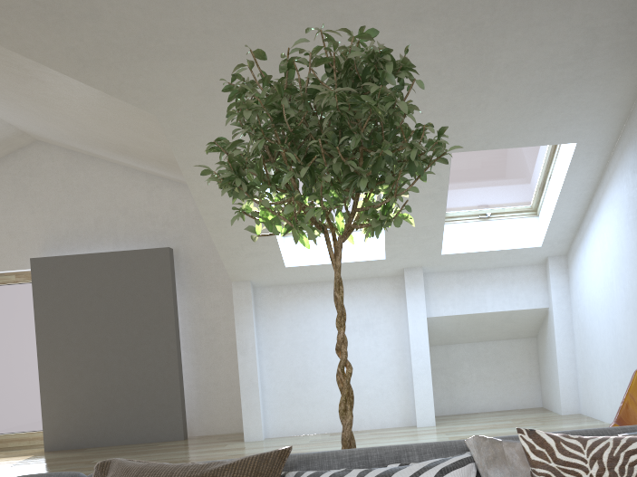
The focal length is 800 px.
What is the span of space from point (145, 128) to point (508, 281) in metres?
4.15

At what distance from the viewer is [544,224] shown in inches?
320

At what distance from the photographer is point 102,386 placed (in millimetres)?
9385

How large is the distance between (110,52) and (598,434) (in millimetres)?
4437

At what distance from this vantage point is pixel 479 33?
5547mm

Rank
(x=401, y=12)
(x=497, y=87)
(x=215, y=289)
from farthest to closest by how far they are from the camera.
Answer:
(x=215, y=289) > (x=497, y=87) > (x=401, y=12)

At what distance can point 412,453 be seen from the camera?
2.17 m

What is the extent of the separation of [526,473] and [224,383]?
792 centimetres

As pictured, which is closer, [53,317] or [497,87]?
[497,87]

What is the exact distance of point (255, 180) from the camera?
2.90 meters

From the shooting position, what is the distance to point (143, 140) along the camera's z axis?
299 inches

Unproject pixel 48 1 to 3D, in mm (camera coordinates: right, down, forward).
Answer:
(-1624, -1423, 5216)

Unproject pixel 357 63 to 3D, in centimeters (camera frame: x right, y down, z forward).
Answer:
(12, -53, 250)

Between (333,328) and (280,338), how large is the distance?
1.95 ft

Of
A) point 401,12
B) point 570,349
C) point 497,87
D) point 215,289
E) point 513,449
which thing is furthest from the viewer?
point 215,289

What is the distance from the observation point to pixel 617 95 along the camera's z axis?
617 centimetres

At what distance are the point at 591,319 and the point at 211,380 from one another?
14.7 feet

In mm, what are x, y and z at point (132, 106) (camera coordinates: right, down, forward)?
(-1342, -949, 6131)

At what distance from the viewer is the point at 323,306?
28.9 feet

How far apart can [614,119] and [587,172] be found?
2.53ft

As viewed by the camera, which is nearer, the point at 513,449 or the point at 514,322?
the point at 513,449

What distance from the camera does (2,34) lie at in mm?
5451

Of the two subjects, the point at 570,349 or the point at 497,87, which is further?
the point at 570,349
